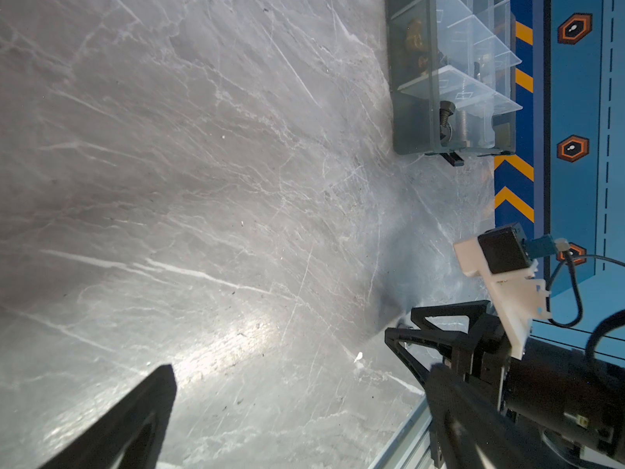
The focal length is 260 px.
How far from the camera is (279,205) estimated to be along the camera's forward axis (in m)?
0.189

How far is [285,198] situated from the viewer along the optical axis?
19.2 cm

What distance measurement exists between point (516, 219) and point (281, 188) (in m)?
0.631

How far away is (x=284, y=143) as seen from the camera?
190 mm

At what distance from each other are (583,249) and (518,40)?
1.352ft

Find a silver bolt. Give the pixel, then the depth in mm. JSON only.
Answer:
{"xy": [464, 124], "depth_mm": 368}

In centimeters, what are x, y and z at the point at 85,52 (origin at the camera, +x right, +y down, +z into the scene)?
(-10.4, -7.8, 11.5)

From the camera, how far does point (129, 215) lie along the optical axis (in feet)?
0.422

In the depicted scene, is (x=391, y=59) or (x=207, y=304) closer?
(x=207, y=304)

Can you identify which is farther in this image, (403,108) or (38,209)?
(403,108)

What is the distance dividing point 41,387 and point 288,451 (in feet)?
0.553

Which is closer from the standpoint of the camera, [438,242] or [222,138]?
[222,138]

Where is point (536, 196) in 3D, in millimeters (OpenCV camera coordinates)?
(472, -76, 571)

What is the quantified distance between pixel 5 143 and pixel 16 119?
0.010 meters

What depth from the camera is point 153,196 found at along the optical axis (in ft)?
0.445

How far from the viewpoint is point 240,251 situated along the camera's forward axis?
17.1 cm

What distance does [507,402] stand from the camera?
222 mm

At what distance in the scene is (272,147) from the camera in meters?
0.183
